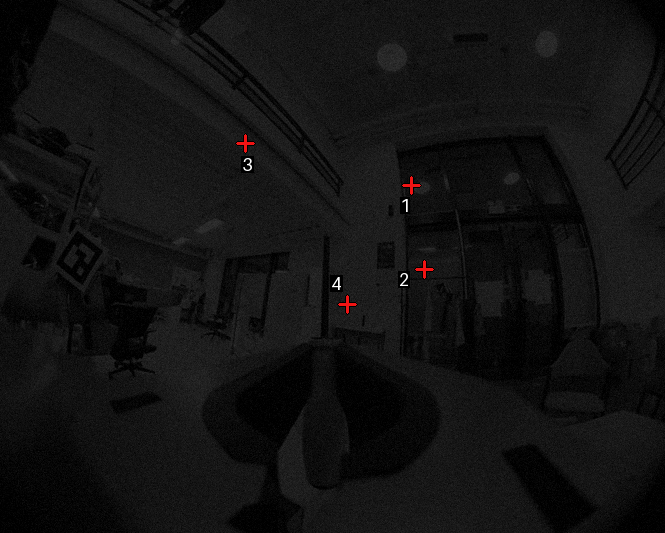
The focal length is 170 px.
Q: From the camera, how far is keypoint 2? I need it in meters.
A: 2.70
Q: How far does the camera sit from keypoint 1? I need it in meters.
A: 3.16
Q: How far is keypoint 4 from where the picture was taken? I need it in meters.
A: 2.90
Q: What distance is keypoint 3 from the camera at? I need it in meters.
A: 1.35
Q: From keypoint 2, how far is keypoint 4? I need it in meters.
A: 1.40
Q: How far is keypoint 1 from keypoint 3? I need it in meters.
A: 3.04
